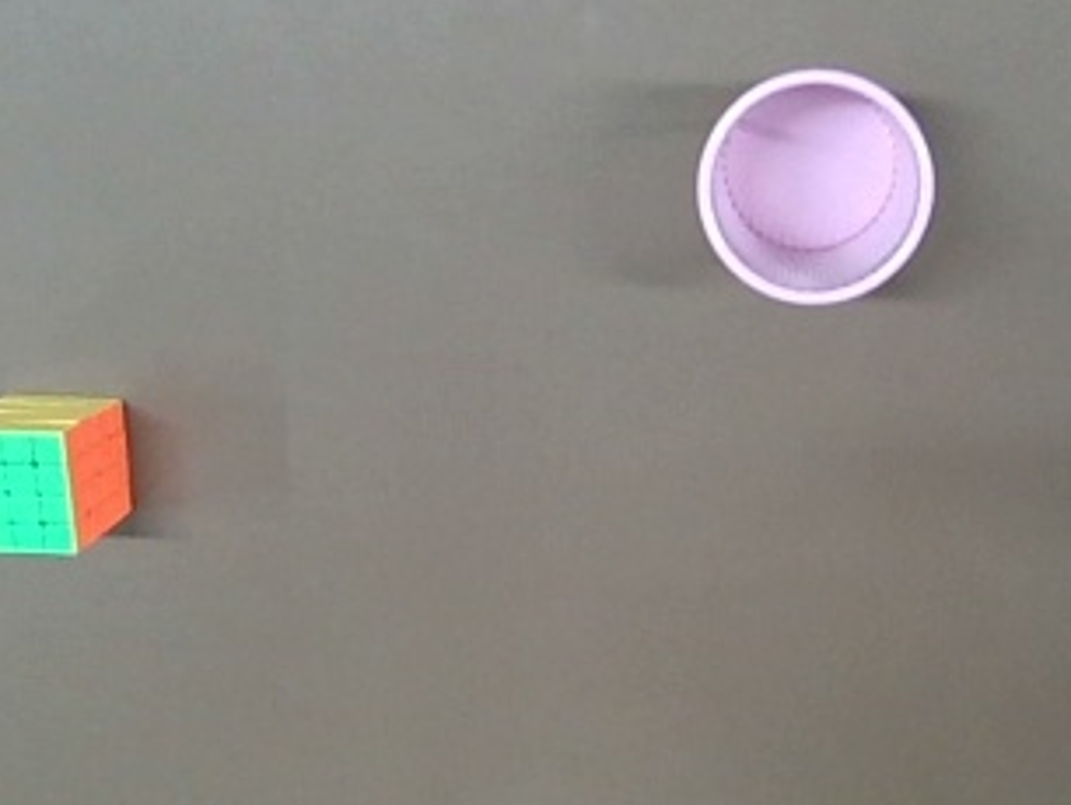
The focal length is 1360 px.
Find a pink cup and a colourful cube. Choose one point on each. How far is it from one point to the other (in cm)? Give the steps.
Pink cup: pixel (813, 166), depth ≈ 60.2 cm
Colourful cube: pixel (33, 463), depth ≈ 61.6 cm
Offset across the image ≈ 37.8 cm
Depth offset = 61.6 - 60.2 = 1.4 cm
Total distance = sqrt(offset across the image^2 + depth offset^2) = sqrt(37.8^2 + 1.4^2) = 37.8 cm
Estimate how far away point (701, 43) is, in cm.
60.0
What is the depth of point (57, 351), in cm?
65.9
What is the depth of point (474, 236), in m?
0.63
